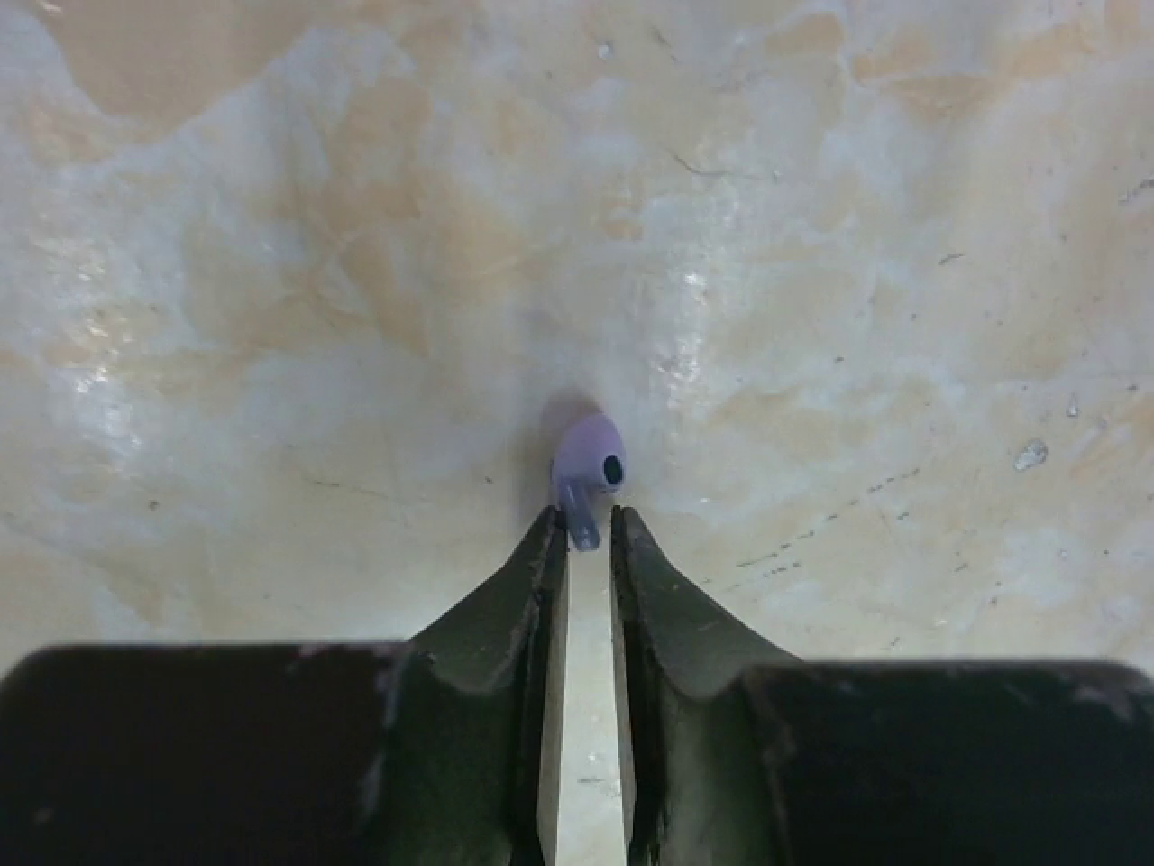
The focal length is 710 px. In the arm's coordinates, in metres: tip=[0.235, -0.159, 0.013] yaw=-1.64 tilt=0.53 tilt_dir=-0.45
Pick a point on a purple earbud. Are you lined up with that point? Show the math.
Purple earbud: at (588, 460)
Spot straight below the gripper: (590, 524)
Error right in the image ~ 0.000 m
Error up in the image ~ 0.014 m
Image right, in the arm's axes = (cos(yaw), sin(yaw)) = (cos(-1.64), sin(-1.64)) = (-0.069, -0.998)
Image up, in the arm's axes = (-sin(yaw), cos(yaw)) = (0.998, -0.069)
Move = error right * image right + error up * image up = 0.000 * (-0.069, -0.998) + 0.014 * (0.998, -0.069) = (0.014, -0.001) m
Goal = tip + move = (0.235, -0.159) + (0.014, -0.001) = (0.249, -0.160) m
Length of the move = sqrt(0.014**2 + (-0.001)**2) = 0.014 m
Lined up (within 0.02 m)? 0.014 < 0.02, so yes
